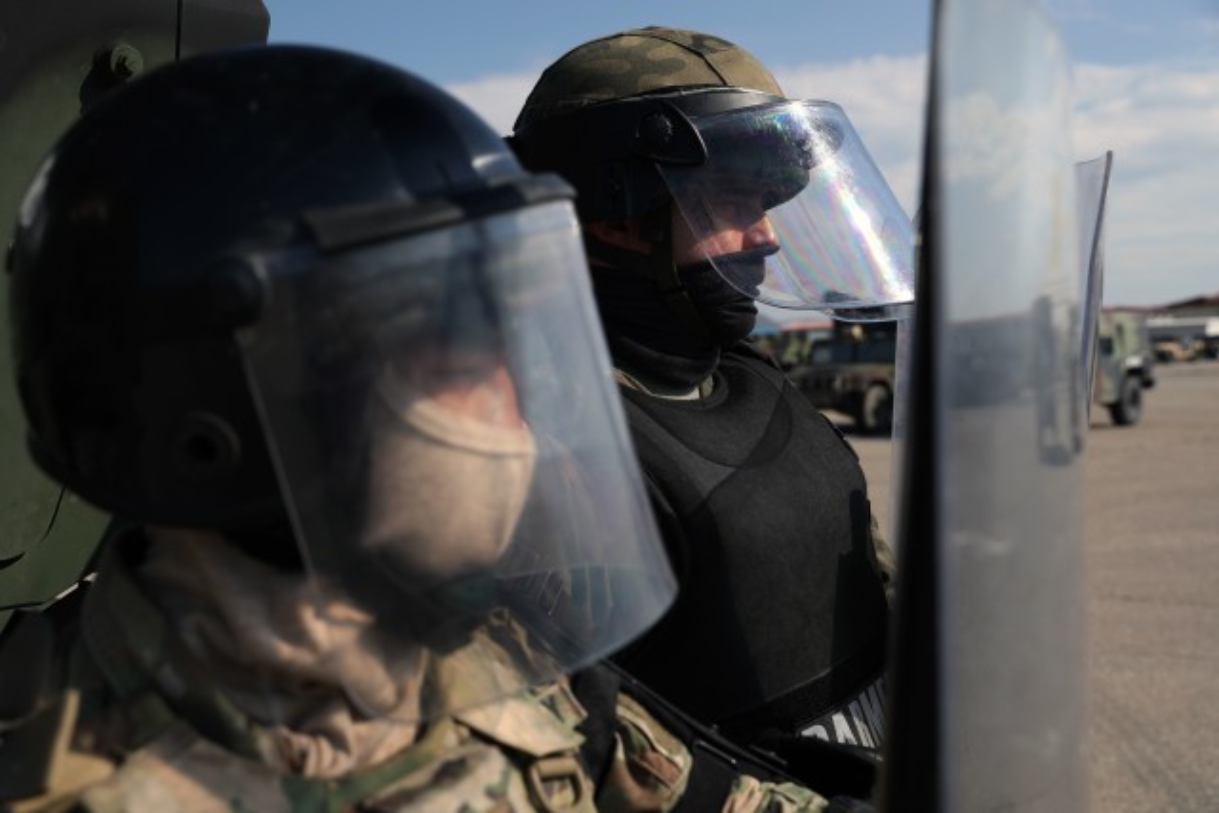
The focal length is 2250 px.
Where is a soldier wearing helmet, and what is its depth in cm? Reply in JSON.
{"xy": [699, 381], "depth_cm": 208.2}
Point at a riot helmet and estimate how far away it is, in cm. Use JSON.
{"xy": [724, 168], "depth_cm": 203.5}
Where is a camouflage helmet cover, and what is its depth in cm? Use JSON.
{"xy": [633, 113], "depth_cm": 205.0}
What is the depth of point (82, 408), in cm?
151.4
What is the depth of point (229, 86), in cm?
152.8
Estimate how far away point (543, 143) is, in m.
2.11
